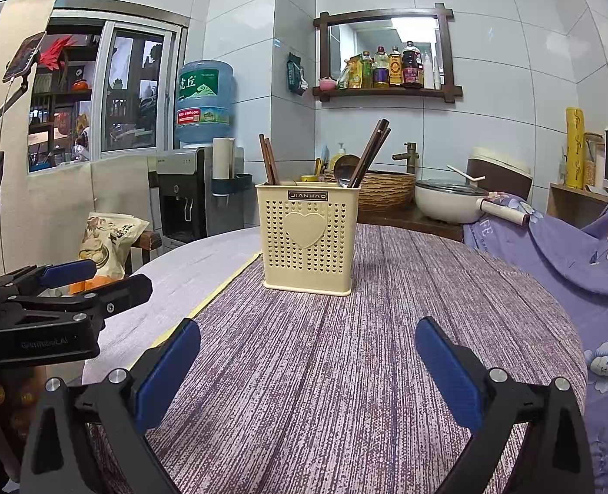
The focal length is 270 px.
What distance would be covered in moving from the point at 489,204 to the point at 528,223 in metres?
0.151

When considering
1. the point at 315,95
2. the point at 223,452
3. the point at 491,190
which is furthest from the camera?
the point at 315,95

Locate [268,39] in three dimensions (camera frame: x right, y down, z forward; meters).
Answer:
(-0.165, -0.939, 0.939)

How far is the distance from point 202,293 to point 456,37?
4.940 feet

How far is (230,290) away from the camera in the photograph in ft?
1.298

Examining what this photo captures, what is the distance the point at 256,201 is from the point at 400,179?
649 millimetres

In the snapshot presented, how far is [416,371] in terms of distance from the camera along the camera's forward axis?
0.227 meters

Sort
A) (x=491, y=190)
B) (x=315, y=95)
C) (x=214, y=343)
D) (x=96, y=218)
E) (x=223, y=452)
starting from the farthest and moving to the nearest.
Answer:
(x=315, y=95)
(x=491, y=190)
(x=96, y=218)
(x=214, y=343)
(x=223, y=452)

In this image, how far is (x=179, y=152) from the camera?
991 millimetres

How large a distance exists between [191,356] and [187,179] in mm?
1060

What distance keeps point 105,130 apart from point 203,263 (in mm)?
976

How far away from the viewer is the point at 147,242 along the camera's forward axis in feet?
2.020

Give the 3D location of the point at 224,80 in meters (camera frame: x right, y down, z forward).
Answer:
(-0.355, -0.736, 0.981)

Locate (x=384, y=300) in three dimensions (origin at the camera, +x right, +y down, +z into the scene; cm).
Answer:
(11.4, 7.7, 36.5)

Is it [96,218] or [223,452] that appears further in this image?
[96,218]

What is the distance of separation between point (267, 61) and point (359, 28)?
0.606 meters

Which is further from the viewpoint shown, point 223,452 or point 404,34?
point 404,34

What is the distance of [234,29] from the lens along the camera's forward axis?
999mm

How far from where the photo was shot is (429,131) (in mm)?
1102

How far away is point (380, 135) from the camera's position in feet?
1.129

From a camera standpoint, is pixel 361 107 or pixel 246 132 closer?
pixel 246 132

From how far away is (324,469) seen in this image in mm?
137

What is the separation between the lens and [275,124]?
3.595 feet
